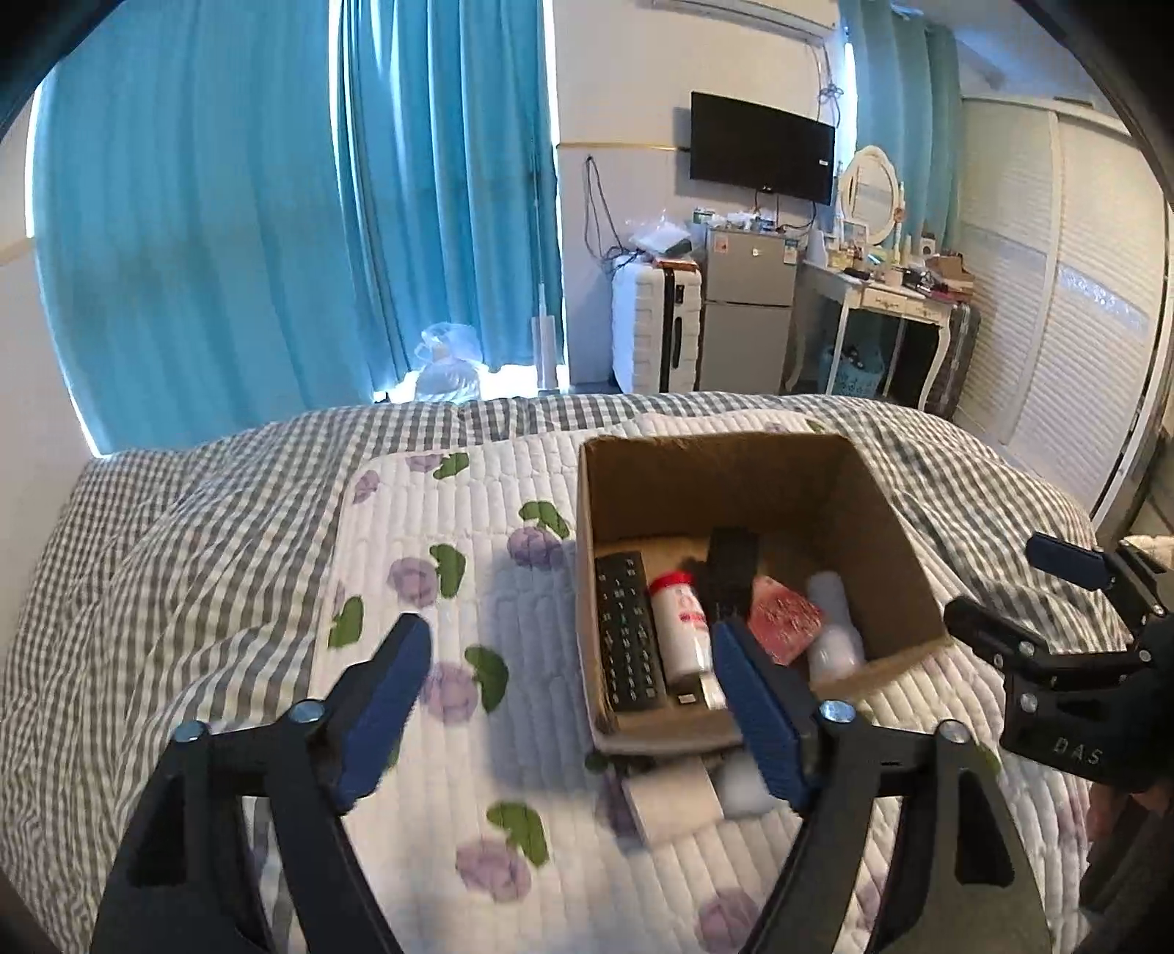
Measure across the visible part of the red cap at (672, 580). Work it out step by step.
Actual span ≈ 3.2 cm
Edge pixels: (648, 586), (693, 576)
Span in pixels = √((693 − 648)² + (586 − 576)²) = 46 px
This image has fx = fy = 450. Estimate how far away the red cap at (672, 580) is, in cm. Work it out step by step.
Depth = focal length × actual span / span in pixels = 450 × 3.2 / 46 = 31.3 cm
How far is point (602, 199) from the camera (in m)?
1.628
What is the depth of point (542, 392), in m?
2.166
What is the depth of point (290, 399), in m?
1.230
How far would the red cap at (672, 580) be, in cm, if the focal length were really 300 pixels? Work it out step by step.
Depth = focal length × actual span / span in pixels = 300 × 3.2 / 46 = 20.9 cm
